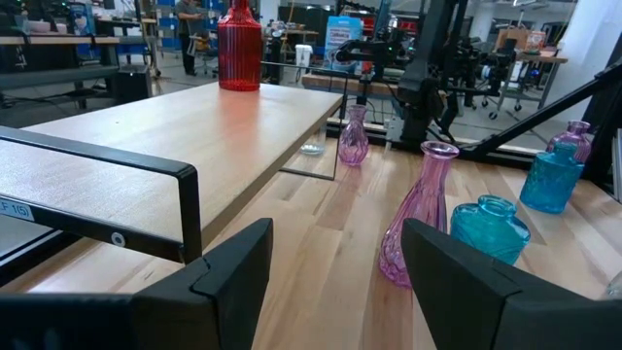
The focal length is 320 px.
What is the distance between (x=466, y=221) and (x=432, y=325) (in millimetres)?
242

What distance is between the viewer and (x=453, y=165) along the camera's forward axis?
656mm

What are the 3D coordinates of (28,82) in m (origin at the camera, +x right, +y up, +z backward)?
(-2.512, 0.847, -2.753)

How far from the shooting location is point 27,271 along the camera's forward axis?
0.306 m

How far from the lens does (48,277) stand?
29.9 cm

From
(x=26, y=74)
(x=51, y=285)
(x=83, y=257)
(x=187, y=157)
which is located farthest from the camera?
(x=26, y=74)

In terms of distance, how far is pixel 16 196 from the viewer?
0.155 m

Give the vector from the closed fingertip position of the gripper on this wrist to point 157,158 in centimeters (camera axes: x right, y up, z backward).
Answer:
(-7.8, 2.7, -2.8)

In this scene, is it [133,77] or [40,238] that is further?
[133,77]

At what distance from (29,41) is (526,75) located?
20.165 feet

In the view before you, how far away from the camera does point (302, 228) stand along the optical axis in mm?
408

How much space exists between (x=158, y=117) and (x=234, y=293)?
27.9cm

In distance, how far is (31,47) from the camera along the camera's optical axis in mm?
2802

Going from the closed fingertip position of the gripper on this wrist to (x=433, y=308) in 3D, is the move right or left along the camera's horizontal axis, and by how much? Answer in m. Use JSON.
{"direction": "right", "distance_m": 0.023}

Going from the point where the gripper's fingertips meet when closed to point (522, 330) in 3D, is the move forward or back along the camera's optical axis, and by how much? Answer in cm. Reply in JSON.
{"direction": "back", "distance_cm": 5.5}

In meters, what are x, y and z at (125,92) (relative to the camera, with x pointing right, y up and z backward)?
(-1.910, 0.869, -3.188)

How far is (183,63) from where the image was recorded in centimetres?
530.5

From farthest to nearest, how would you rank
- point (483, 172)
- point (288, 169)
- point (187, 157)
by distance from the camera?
point (483, 172) > point (288, 169) > point (187, 157)

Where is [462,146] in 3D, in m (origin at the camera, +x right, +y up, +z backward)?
(0.331, 0.070, -0.697)

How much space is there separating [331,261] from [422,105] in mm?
460

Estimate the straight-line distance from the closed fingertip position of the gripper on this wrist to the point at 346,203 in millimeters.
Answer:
370

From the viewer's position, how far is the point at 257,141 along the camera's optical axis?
26.2 centimetres

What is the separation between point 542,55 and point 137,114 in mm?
5480

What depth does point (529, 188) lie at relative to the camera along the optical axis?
0.520 m

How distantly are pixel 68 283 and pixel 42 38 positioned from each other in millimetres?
3471

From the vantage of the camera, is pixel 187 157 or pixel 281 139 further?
pixel 281 139

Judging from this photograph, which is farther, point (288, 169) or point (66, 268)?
point (288, 169)
